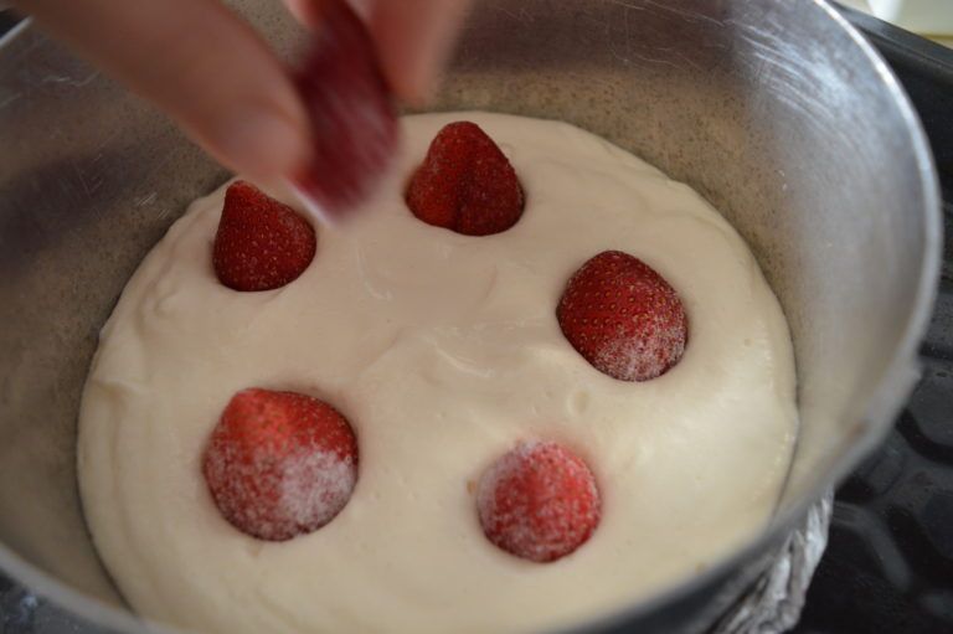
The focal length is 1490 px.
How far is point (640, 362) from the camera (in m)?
0.33
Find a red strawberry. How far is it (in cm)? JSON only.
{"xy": [279, 463], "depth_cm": 30.4}
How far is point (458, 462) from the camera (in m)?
0.32
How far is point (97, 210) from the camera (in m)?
0.37
